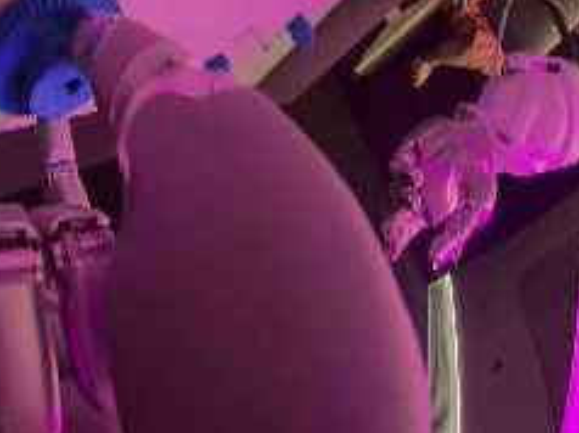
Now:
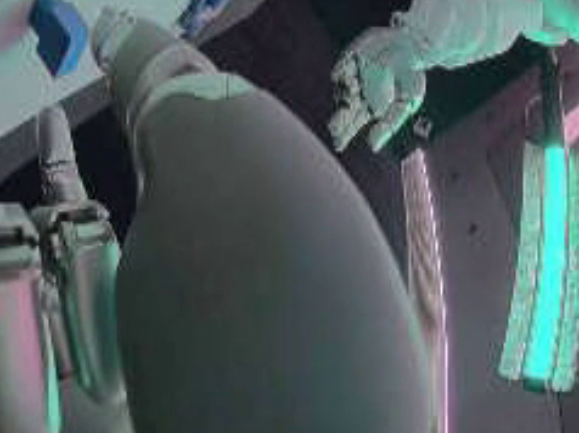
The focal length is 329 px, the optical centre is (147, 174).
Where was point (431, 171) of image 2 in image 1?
[457, 300]
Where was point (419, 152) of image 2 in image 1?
[448, 277]
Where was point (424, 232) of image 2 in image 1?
[445, 364]
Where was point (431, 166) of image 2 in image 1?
[457, 295]
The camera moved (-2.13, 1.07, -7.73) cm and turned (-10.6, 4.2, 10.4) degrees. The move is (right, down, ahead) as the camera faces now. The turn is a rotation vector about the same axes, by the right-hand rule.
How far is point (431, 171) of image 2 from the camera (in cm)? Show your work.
Match in image 1: (457, 300)
Lens distortion: too large to triangulate
Depth ≈ 189.7 cm
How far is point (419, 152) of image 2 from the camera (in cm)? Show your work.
Match in image 1: (448, 277)
Lens distortion: too large to triangulate
Depth ≈ 211.1 cm
